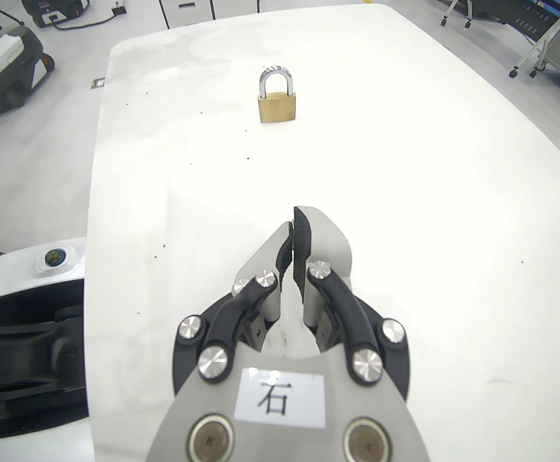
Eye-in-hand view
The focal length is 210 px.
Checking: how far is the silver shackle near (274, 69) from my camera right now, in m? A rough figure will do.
0.22m.
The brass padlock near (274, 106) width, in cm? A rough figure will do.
4cm.
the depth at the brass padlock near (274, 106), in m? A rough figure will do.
0.24m.
